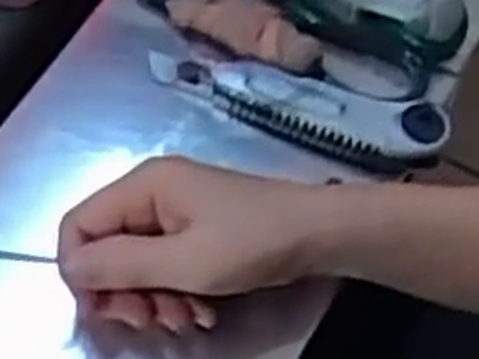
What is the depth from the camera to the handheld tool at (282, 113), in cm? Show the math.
Edges: (150, 72), (449, 138)
Actual span across the line of sight ≈ 16.2 cm
Span in the image = sqrt((449 - 150)^2 + (138 - 72)^2) = 306 px
Focal length ≈ 1090 px
Depth = focal length * actual span / span in the image = 1090 * 16.2 / 306 = 57.7 cm
